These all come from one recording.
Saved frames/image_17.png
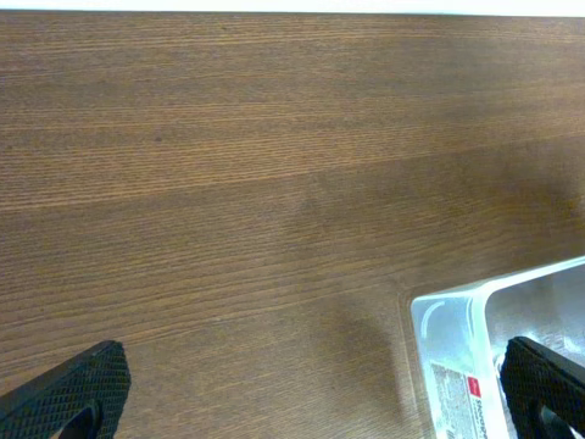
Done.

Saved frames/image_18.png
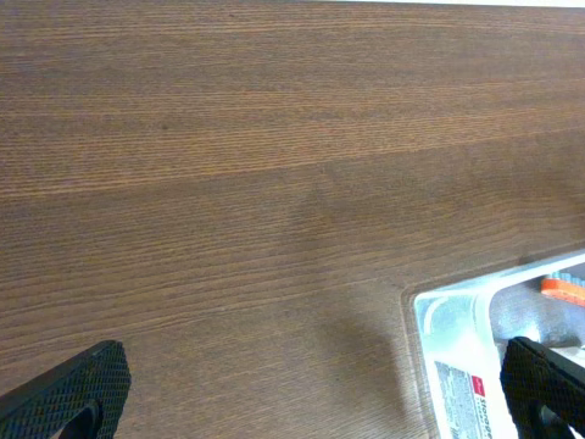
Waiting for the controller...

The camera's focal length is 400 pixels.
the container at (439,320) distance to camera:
11.5 inches.
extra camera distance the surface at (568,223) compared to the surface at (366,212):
2.3 inches.
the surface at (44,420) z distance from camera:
2.7 inches.
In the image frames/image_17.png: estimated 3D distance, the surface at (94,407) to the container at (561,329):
17.0 inches.
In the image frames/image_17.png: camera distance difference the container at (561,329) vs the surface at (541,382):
11.8 inches.
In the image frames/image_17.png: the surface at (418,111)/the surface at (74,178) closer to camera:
The surface at (74,178).
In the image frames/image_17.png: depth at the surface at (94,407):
3.3 inches.
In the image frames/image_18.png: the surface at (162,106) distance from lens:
11.9 inches.
